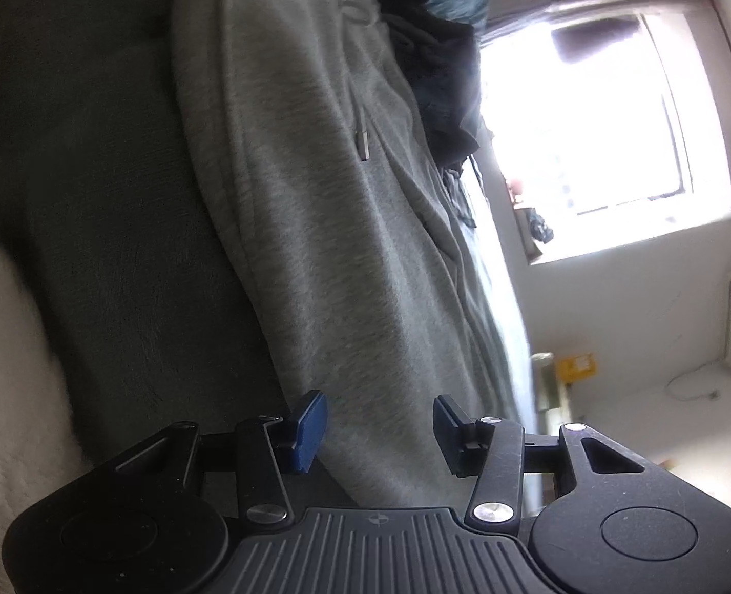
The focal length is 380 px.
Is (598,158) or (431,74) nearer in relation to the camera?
(431,74)

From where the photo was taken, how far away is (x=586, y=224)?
246.8cm

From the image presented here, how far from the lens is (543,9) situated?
1.473m

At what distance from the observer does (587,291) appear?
86.22 inches

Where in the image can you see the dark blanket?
(97, 206)

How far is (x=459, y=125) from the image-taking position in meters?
0.496

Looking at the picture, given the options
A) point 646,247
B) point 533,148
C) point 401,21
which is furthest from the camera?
point 533,148

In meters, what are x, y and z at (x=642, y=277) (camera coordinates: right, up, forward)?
(1.794, 0.152, 2.040)

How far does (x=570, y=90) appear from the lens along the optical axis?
81.38 inches

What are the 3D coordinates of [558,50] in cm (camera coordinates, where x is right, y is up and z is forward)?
(116.5, 153.8, 180.1)

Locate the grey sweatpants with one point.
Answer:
(338,242)

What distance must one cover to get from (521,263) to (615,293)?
69.1cm

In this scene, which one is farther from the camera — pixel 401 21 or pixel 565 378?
pixel 565 378

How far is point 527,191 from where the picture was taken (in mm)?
2518

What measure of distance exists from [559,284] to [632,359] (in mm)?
847

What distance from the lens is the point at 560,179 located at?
247.2 cm

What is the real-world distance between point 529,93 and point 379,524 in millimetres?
2764

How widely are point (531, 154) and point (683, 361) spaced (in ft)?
6.357

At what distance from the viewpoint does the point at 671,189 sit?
6.935ft
